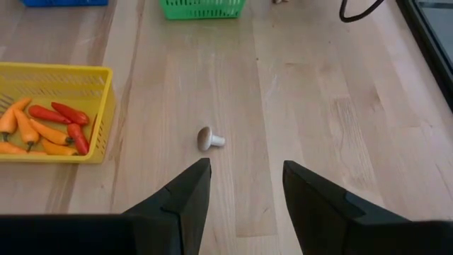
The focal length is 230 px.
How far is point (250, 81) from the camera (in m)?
0.35
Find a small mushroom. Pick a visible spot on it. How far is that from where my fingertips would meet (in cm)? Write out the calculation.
Where the fingertips would meet: pixel (249, 167), depth ≈ 10.9 cm
Small mushroom: pixel (210, 139), depth ≈ 27.9 cm
Ahead = object depth - fingertip depth = 27.9 - 10.9 = 17.0 cm
Right of the fingertips ≈ -3.1 cm
Down from the fingertips ≈ -0.6 cm
Straight-line distance = √(ahead² + right² + down²) = √(17.0² + (-3.1)² + (-0.6)²) = 17.3 cm
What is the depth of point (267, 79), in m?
0.35
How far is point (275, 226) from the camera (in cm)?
26.5
